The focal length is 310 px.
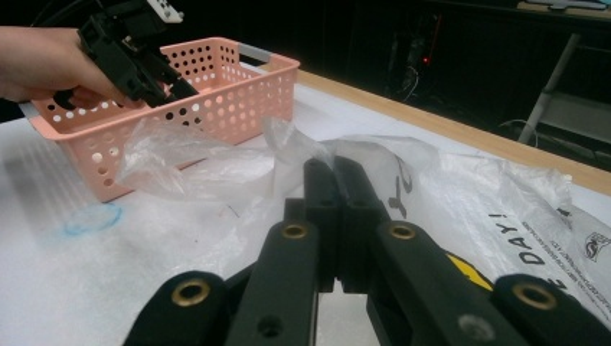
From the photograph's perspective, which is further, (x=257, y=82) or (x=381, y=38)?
(x=381, y=38)

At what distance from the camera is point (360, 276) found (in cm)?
8.3

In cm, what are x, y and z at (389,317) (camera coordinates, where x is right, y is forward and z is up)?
(2.0, 7.2, -3.4)

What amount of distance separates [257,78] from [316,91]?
202mm

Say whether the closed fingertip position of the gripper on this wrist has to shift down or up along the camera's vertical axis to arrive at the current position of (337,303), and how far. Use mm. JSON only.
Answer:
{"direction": "down", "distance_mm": 86}

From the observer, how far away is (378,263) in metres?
0.073

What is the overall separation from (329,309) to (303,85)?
44.8cm

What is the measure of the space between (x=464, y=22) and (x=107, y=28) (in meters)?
1.801

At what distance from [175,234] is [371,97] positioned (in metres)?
0.418

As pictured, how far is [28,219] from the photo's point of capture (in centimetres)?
29.3

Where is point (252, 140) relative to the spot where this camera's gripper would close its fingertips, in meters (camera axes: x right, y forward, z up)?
(-0.077, 0.302, 0.049)

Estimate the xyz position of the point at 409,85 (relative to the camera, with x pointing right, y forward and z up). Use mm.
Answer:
(642, 1914, 533)

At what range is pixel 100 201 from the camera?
0.311 meters

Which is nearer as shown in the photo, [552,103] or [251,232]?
[251,232]

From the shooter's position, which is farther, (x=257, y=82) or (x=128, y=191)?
(x=257, y=82)

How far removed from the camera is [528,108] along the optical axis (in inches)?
56.97

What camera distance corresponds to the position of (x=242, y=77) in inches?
20.15

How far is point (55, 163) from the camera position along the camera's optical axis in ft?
1.203

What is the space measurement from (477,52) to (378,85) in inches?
20.53

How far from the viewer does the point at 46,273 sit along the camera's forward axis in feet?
0.808

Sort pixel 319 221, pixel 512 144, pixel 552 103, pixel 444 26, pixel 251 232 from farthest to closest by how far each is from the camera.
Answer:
1. pixel 444 26
2. pixel 552 103
3. pixel 512 144
4. pixel 251 232
5. pixel 319 221

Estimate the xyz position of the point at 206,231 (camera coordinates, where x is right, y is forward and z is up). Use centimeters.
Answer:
(-8.9, 28.4, -5.3)

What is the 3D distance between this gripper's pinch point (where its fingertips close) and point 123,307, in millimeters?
199

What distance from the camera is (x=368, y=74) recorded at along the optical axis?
1.584 meters

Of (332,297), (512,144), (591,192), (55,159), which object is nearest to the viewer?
(332,297)

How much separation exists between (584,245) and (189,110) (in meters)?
0.375

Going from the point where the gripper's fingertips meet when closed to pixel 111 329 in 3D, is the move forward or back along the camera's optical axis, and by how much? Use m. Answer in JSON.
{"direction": "forward", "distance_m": 0.098}
